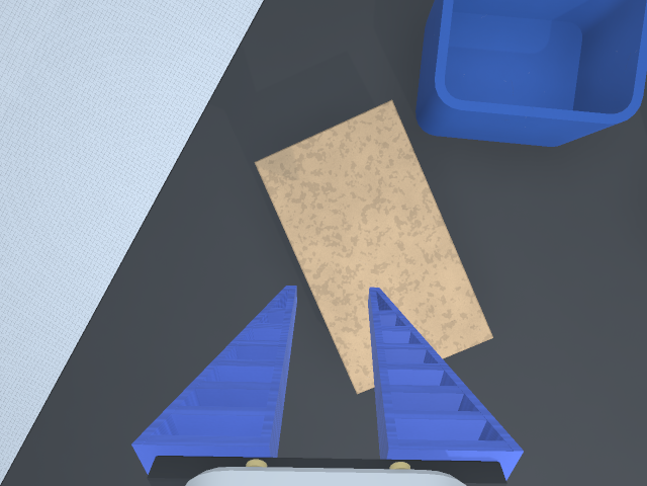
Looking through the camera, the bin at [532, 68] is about 0.248 m away.
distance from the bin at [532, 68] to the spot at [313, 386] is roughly 0.275 m
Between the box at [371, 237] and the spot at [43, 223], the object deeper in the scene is the spot at [43, 223].
